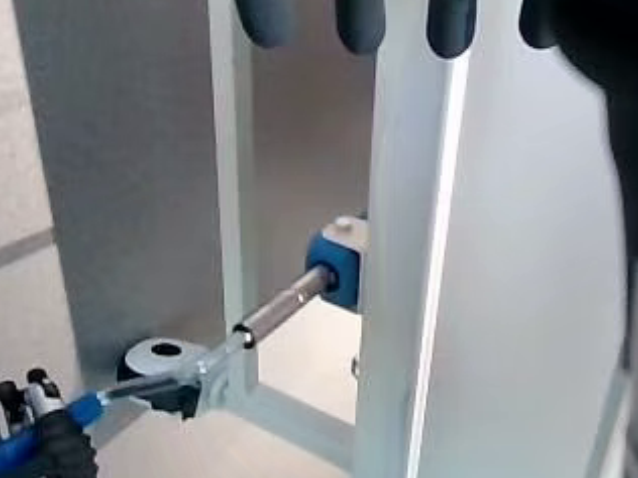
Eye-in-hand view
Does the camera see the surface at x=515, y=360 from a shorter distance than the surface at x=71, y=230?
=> Yes.
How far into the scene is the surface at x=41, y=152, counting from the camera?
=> Approximately 64.8 centimeters.
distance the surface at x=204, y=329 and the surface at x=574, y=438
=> Approximately 64.9 centimeters.
